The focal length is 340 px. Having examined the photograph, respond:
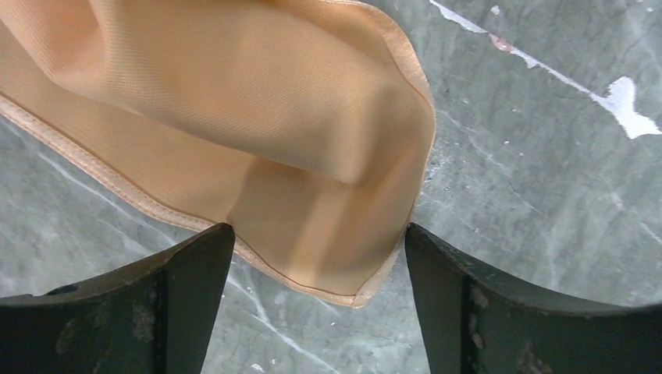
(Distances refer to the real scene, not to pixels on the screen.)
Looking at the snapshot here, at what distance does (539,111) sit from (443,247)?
77mm

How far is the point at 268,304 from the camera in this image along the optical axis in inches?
6.61

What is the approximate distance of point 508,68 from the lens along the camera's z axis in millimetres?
132

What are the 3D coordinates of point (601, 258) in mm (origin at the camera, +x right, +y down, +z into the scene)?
(133, 34, 163)

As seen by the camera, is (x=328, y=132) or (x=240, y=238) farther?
(x=240, y=238)

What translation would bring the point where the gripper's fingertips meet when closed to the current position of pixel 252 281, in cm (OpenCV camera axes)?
(-3.2, 2.8, 1.4)

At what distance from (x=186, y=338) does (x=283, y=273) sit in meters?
0.058

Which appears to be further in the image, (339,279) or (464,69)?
(339,279)

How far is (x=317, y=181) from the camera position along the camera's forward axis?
0.469 feet

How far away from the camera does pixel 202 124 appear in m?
0.128

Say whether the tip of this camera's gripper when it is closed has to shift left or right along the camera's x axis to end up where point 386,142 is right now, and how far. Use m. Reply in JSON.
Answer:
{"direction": "right", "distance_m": 0.028}

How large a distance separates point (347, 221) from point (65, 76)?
0.394ft

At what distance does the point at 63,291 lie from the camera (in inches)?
2.95

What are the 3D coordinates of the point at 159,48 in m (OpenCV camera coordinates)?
(-0.061, -0.051, 0.120)

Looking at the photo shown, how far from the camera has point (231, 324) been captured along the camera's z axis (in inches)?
6.76

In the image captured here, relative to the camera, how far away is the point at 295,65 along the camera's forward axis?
0.125m

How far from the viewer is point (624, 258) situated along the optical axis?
0.164 meters

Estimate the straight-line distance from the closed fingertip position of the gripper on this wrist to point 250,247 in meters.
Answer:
0.032

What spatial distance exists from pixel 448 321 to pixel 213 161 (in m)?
0.106

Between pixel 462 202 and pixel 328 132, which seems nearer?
pixel 328 132

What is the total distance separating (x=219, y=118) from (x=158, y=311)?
7.1 centimetres

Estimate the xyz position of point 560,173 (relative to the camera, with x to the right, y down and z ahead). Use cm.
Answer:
(10.2, -0.7, 14.8)

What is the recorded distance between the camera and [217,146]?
0.139m

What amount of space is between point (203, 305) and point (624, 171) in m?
0.185

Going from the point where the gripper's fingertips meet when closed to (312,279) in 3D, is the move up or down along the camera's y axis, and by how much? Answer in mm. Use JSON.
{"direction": "down", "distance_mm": 24}
